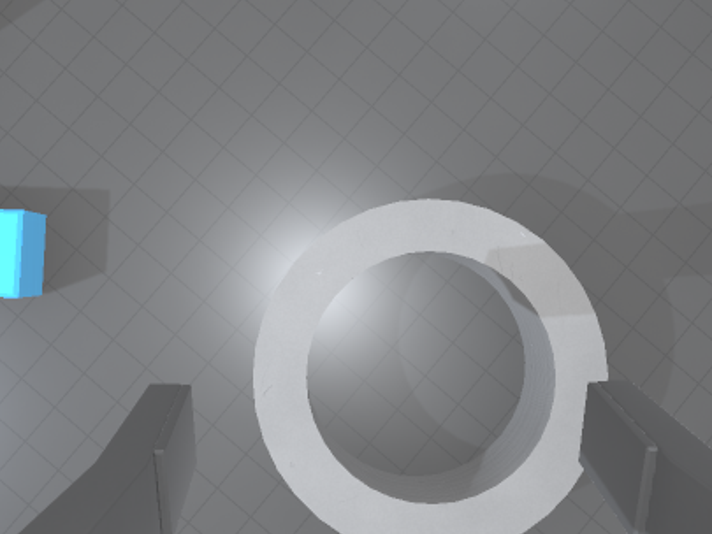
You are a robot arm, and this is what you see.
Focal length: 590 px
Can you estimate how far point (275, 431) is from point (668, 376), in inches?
5.4 inches
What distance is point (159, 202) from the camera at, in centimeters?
19.9 centimeters
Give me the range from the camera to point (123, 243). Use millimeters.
198 millimeters
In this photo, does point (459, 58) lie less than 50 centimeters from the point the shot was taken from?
yes
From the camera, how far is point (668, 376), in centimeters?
21.8 centimeters
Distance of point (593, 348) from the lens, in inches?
7.5 inches
